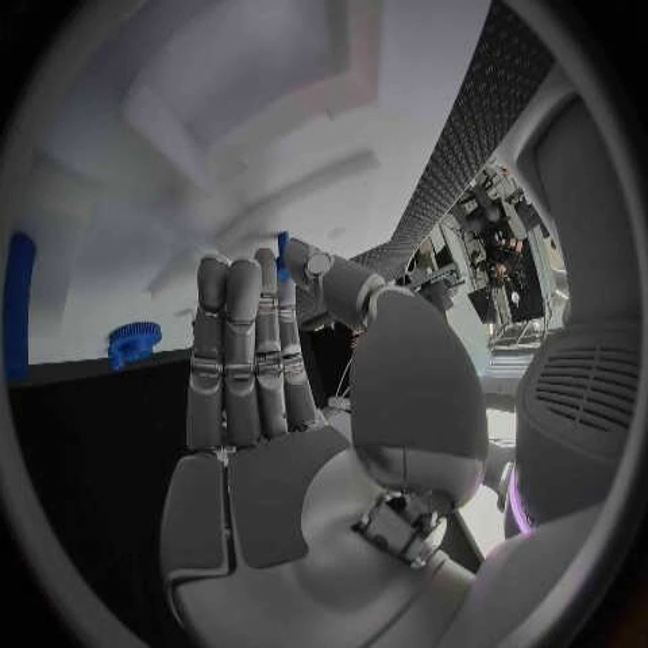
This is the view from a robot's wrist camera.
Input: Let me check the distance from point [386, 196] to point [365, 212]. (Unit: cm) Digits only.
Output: 2.2
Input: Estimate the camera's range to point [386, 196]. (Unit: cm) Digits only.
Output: 13.4
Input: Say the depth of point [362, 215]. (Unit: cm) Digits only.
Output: 14.6
